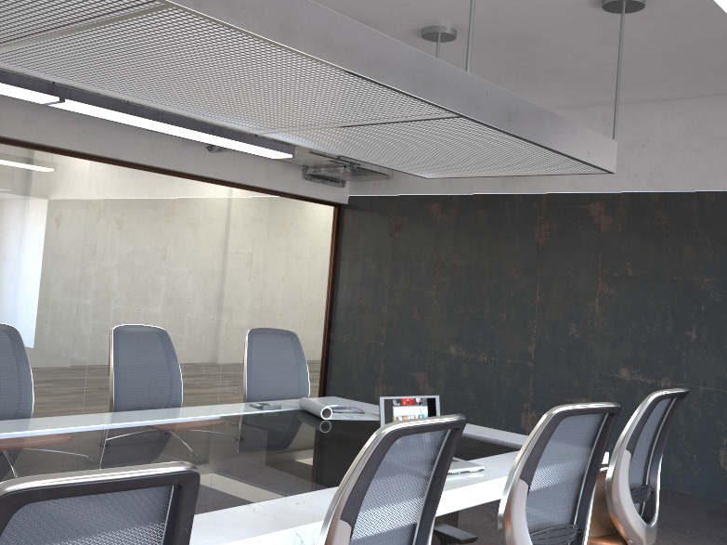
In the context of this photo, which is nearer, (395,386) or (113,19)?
(113,19)

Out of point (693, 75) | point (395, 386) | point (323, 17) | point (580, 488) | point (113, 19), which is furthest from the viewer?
point (395, 386)

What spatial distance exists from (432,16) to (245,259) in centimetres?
382

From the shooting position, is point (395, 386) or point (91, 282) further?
point (395, 386)

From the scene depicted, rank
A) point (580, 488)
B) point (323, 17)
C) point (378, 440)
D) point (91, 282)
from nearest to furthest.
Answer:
point (378, 440) → point (323, 17) → point (580, 488) → point (91, 282)

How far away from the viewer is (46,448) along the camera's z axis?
3.28 metres

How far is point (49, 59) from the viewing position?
10.8ft

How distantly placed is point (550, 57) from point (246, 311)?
4.08 m

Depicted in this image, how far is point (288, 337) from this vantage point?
558 centimetres

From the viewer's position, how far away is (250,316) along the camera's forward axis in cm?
865

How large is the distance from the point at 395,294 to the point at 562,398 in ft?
7.15

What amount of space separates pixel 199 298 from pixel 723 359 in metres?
4.76

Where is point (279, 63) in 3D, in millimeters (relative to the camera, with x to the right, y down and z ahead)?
(-317, -793, 3093)

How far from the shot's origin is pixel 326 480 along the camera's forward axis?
3174 mm

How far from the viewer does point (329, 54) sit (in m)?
2.96

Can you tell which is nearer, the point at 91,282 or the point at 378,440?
the point at 378,440

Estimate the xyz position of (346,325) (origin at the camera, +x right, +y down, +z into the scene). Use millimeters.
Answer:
(-194, 605, 9463)

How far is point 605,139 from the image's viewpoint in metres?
4.83

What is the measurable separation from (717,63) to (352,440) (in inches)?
162

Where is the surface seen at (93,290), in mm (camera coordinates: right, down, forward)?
(-2379, 156, 7181)

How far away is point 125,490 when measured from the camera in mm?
1363

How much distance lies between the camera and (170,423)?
13.3ft

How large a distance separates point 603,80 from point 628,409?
2865mm
